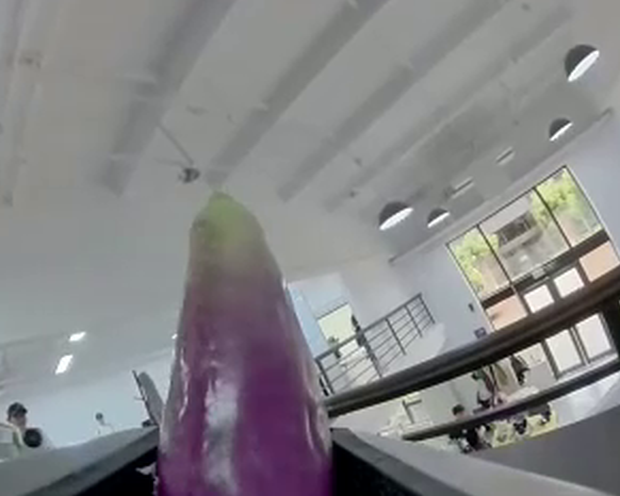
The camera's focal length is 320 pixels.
> How far into the scene is the spot at [90, 30], counting from the camera? Use m.
~1.69 m
> Say the depth of the spot at [299, 169]. Use m.
~5.05 m
> What's the depth to the spot at [246, 171]? Use m.
~4.41 m
